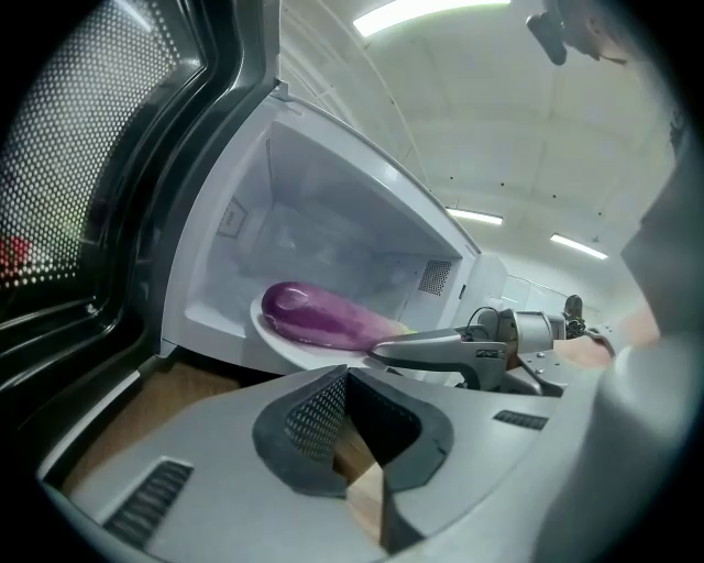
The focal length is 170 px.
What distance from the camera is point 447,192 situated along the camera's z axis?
10.862 ft

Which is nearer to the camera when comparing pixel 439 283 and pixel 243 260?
pixel 439 283

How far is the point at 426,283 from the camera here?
0.257m

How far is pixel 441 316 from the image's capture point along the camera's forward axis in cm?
21.5

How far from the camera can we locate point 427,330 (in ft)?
0.746

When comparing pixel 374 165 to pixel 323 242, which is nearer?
pixel 374 165

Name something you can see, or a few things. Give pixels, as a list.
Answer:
- white plate [259, 321]
- purple eggplant [318, 312]

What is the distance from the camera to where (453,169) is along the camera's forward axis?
266.1 centimetres

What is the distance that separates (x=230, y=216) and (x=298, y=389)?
0.234 m

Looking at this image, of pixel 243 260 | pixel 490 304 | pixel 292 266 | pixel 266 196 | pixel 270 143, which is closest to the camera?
pixel 270 143

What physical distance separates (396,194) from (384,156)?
39 mm

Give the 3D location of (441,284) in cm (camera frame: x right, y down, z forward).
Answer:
(13.5, 0.6, 23.2)

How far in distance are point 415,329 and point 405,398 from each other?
0.198 metres

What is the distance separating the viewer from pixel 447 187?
317.0 cm

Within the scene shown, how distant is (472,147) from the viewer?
2008mm

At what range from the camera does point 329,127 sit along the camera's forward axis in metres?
0.113

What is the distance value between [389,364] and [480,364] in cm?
7.2

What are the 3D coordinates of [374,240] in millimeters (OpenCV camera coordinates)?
(49, -87, 353)
